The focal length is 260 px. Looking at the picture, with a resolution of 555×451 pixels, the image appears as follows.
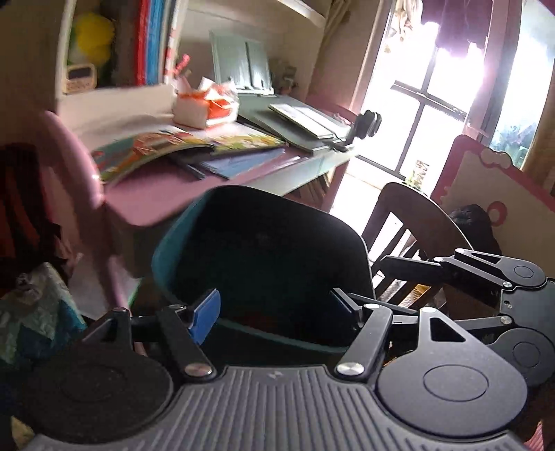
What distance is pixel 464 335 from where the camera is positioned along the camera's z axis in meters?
0.064

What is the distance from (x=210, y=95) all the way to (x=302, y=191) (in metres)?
1.003

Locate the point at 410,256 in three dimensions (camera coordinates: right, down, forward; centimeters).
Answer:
(26.7, 5.4, 46.4)

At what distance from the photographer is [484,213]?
789mm

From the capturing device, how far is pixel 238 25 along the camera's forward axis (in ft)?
2.522

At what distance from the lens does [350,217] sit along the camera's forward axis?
211.5 cm

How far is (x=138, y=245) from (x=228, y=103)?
0.382 meters

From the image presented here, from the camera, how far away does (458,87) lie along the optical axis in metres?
1.799

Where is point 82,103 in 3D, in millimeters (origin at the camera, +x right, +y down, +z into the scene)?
(-397, -258, 372)

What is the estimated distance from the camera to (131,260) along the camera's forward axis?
0.285 metres

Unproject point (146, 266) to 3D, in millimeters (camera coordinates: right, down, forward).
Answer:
(-162, 46, 294)

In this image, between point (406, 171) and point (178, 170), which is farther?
point (406, 171)

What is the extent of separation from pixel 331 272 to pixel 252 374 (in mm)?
334

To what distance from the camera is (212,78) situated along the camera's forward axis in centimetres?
69.7

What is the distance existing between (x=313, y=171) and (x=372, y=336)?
0.613m

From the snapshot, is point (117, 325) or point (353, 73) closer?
point (117, 325)

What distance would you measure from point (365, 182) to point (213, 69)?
7.962ft

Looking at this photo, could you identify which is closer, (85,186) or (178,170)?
(85,186)

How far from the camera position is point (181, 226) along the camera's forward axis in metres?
0.268

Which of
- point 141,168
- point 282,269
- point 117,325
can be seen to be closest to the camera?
point 117,325

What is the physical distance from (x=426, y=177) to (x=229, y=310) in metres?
2.627

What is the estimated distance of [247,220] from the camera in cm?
37.7

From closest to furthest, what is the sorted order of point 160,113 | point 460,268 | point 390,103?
point 460,268 < point 160,113 < point 390,103
